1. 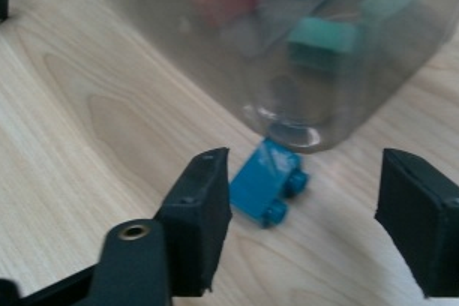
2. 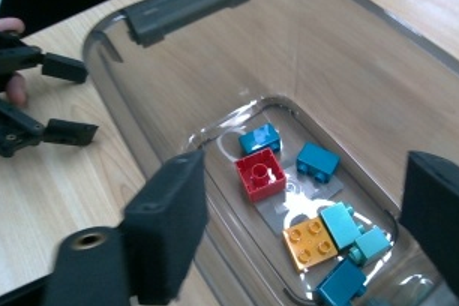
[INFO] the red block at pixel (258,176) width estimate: 3.5 cm.
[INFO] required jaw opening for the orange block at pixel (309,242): 3.0 cm.
